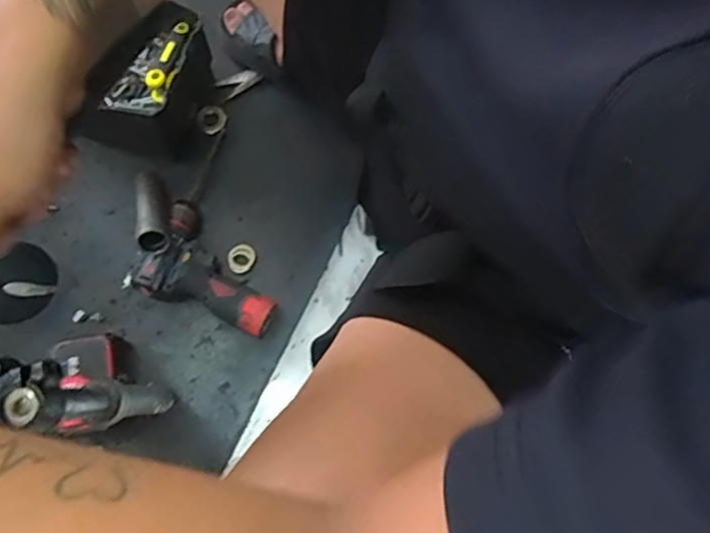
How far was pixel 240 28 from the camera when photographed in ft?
2.903

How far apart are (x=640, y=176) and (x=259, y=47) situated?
2.629 ft

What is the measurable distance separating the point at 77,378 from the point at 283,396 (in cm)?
25.5

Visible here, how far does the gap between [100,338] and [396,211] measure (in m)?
0.496

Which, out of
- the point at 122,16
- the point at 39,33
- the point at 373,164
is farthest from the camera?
the point at 373,164

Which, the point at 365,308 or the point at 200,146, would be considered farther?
the point at 200,146

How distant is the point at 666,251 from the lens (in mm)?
157

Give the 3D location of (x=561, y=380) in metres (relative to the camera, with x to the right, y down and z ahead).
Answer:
(0.053, 0.029, 0.154)

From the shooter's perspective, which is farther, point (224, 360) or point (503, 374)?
point (224, 360)

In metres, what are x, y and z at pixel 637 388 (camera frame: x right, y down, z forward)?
(0.065, 0.028, 0.140)

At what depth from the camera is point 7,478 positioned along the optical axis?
13.3 cm

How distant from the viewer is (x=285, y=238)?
867 mm

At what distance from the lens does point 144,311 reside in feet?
2.722

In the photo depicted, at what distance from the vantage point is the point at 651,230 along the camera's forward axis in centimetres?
15.9

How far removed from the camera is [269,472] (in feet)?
1.011

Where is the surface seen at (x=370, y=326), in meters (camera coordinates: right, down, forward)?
(0.011, 0.042, 0.419)

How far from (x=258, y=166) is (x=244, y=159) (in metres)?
0.023

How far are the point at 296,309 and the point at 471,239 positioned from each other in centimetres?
51.3

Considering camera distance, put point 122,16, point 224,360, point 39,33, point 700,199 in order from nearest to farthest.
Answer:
point 700,199 → point 39,33 → point 122,16 → point 224,360

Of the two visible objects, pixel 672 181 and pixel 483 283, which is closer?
pixel 672 181

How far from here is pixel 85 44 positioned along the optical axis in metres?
0.299

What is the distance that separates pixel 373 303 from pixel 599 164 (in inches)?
11.41

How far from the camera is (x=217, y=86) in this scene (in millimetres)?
922
